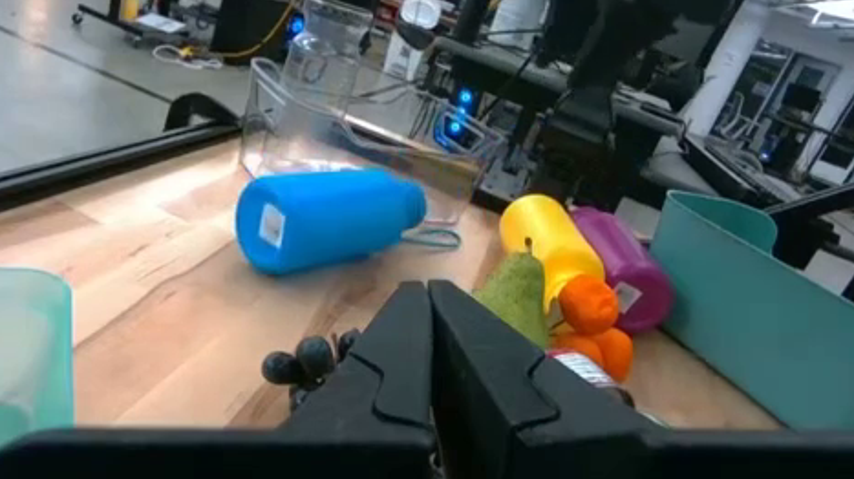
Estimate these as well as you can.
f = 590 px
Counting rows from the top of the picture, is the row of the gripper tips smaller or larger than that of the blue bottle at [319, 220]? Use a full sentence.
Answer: The row number is larger for the gripper tips.
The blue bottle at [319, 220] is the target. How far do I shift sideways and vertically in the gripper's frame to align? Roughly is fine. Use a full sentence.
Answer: To line the gripper up with the blue bottle at [319, 220] in its own frame, it should move 5 cm left and 11 cm down.
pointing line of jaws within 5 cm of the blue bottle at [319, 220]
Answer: no
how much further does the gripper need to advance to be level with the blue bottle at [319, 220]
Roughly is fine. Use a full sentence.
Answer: Only counting the approach direction, the blue bottle at [319, 220] is forward of the fingertip plane by 31 cm.
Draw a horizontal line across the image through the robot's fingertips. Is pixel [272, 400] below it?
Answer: Yes.
